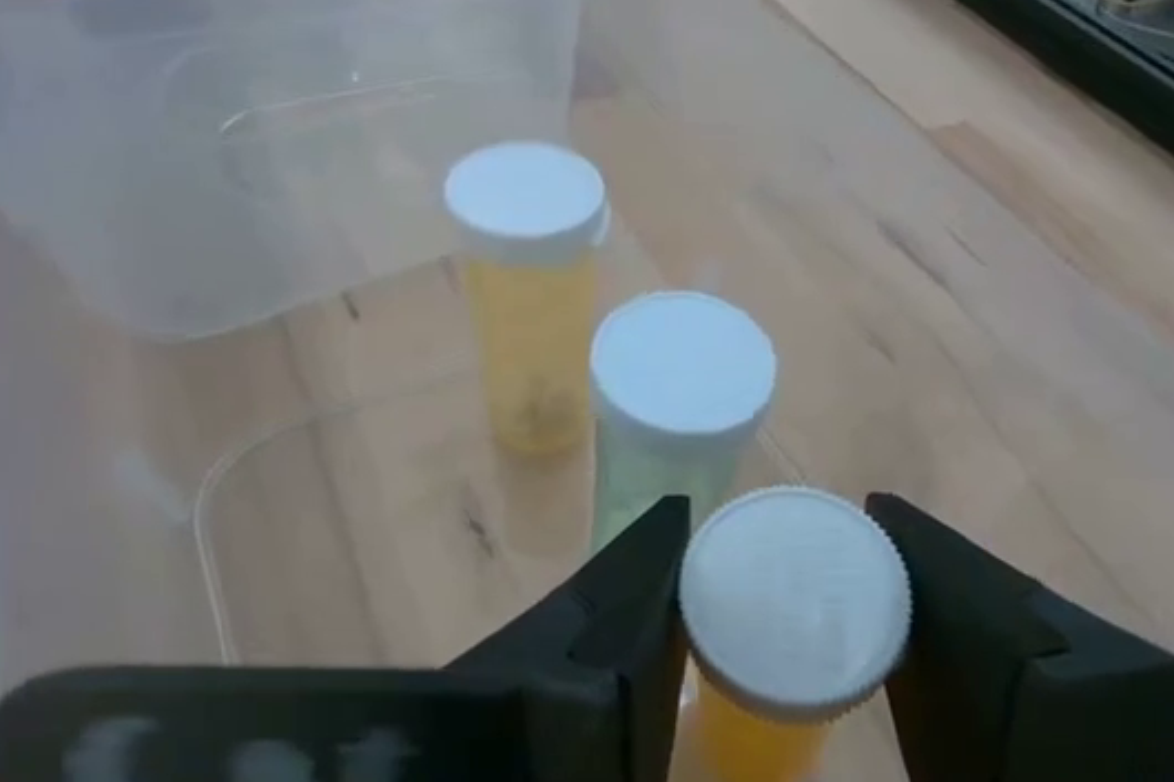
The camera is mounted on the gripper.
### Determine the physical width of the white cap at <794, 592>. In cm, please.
The breadth of the white cap at <794, 592> is about 2.5cm.

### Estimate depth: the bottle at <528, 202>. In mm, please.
Looking through the camera, the bottle at <528, 202> is about 124mm away.

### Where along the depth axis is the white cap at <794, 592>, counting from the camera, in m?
Measured from the camera, the white cap at <794, 592> is 0.083m away.

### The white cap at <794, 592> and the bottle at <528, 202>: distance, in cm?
In the real scene, the white cap at <794, 592> and the bottle at <528, 202> are separated by 8.0cm, point to point.

